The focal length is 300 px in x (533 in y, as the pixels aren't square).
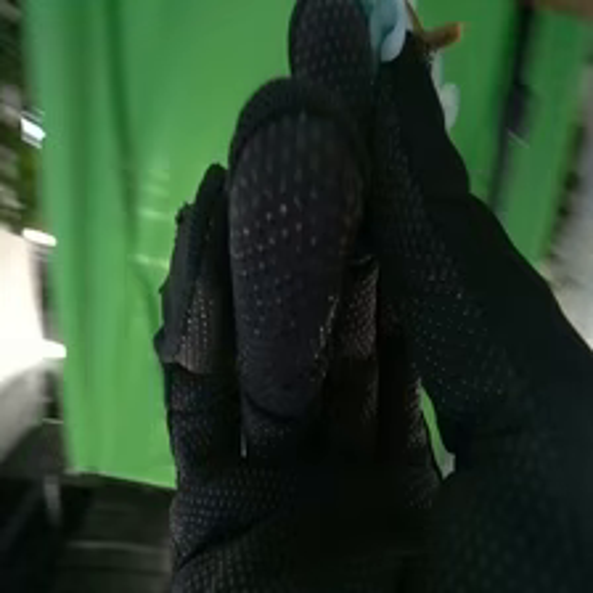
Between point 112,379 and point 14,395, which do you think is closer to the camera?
point 112,379

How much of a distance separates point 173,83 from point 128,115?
17.4 centimetres

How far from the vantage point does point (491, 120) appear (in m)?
0.329

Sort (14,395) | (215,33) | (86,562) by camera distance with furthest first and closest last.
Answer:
(14,395) > (86,562) > (215,33)

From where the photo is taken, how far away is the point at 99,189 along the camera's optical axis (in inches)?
42.75

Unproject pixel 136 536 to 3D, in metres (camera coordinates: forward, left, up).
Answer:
(2.181, 1.199, -0.999)

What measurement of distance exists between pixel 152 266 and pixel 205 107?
0.400 meters

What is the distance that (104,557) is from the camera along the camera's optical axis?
2074 mm

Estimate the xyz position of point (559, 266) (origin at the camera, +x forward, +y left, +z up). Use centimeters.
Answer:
(224.9, -197.6, 12.2)

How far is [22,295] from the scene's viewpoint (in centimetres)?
274.5

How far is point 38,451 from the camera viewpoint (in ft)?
8.734

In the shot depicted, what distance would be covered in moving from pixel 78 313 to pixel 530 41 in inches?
55.46

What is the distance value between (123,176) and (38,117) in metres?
0.278

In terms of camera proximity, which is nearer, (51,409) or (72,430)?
(72,430)

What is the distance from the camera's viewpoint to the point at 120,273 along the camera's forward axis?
114.4cm

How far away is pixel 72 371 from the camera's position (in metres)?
1.199

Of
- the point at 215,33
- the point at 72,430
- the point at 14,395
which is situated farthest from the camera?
the point at 14,395

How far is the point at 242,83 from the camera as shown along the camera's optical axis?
1063 millimetres

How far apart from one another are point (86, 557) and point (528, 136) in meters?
2.716

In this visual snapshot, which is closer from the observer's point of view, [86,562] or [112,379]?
[112,379]

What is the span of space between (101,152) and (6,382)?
2576 mm

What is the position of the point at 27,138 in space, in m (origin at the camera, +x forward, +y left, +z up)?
(2.279, 2.085, 0.672)

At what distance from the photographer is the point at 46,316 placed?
3.045m
